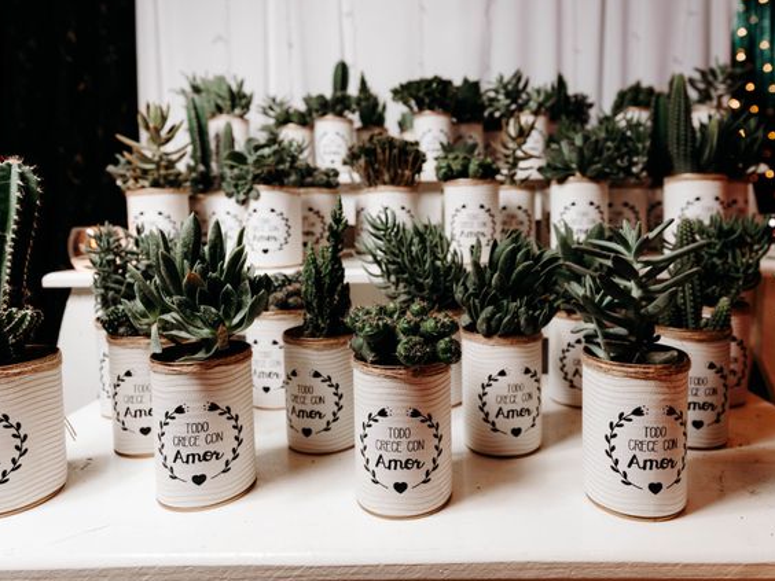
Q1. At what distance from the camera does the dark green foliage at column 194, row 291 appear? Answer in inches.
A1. 20.4 inches

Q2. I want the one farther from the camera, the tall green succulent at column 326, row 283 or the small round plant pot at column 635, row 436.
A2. the tall green succulent

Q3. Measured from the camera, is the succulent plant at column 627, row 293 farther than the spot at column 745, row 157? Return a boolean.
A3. false

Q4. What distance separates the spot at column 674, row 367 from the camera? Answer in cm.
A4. 48.9 centimeters

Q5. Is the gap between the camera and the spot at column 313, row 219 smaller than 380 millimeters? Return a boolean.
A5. false

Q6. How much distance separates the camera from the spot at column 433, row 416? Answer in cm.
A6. 50.7 centimeters

